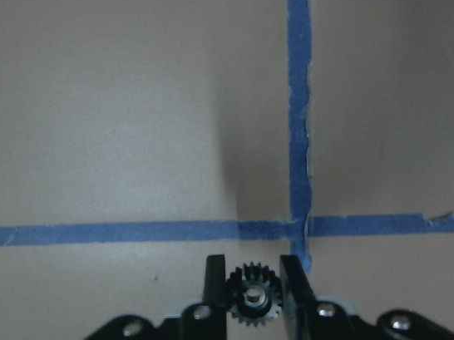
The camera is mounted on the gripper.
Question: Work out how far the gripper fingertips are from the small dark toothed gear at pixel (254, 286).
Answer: The small dark toothed gear at pixel (254, 286) is 1.1 centimetres away.

